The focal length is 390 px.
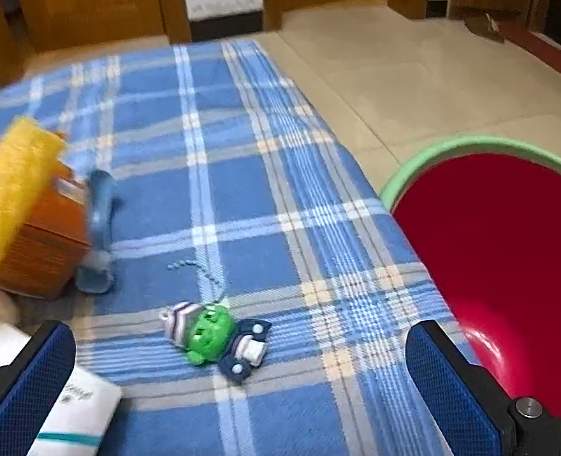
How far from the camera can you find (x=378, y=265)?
0.636 ft

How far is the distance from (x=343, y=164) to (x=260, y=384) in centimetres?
14.5

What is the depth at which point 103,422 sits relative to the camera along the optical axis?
0.12 meters

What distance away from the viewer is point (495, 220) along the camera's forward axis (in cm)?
33.3

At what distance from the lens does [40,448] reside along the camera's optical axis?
0.11 m

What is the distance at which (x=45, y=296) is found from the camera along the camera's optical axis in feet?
0.55

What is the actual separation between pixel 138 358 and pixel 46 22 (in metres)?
2.15

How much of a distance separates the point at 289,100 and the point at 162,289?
181mm

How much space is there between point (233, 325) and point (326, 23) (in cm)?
200.3

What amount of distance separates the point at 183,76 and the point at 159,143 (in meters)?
0.10

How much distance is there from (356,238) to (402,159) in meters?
0.98

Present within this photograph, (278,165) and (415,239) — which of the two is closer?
(278,165)

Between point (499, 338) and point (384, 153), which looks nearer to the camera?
point (499, 338)

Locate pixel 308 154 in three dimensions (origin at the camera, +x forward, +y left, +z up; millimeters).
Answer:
(250, -18, 47)

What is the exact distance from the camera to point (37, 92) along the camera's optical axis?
31.4 centimetres

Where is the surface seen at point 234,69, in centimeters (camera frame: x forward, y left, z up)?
(32.6, 3.9, 13.9)

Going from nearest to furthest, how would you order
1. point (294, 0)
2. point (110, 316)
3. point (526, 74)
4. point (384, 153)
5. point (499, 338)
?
1. point (110, 316)
2. point (499, 338)
3. point (384, 153)
4. point (526, 74)
5. point (294, 0)

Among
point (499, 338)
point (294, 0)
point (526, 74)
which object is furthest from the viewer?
point (294, 0)

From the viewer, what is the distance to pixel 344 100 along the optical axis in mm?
1324

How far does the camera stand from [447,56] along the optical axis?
5.284 feet

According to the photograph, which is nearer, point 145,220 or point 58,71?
point 145,220

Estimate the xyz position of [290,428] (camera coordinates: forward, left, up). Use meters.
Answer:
(0.142, -0.005, -0.080)

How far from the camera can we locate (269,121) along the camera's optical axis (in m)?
0.27
